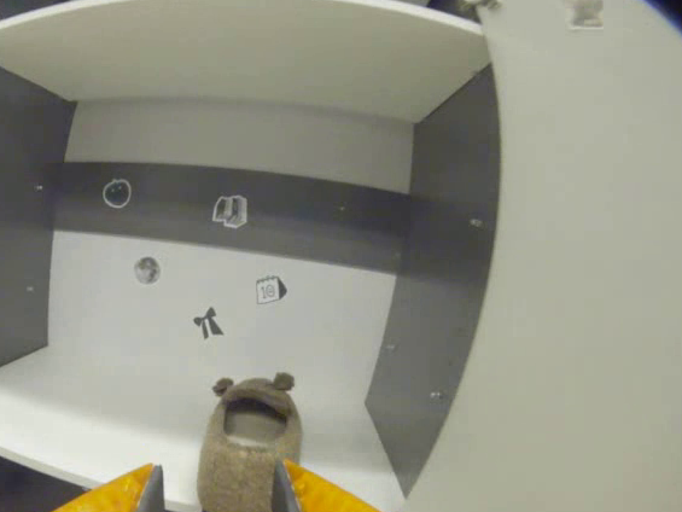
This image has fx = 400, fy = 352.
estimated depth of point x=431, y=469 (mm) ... 228
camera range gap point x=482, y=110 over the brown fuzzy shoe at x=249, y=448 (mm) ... 87
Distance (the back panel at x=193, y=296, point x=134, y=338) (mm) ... 118
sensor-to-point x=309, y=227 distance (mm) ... 500
